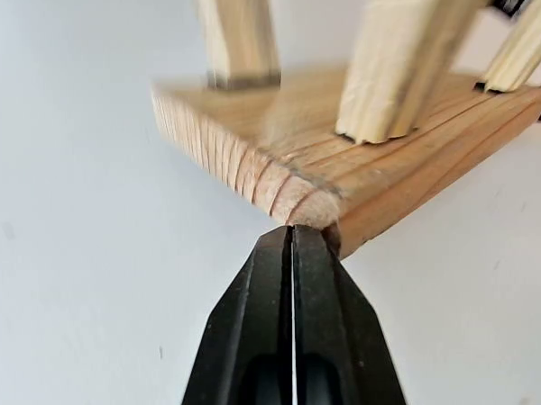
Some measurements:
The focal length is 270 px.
Q1. Distance from camera: which is greater, the point at x=182, y=121 or the point at x=316, y=277?
A1. point at x=182, y=121

Q2. Depth estimate for the point at x=77, y=316, please. Measure in cm. A rough figure will do. Digits only.
A2. 12

Q3. Guess how far the point at x=79, y=329 is from the lens. Measure in cm. A rough figure will do. Digits only.
A3. 12

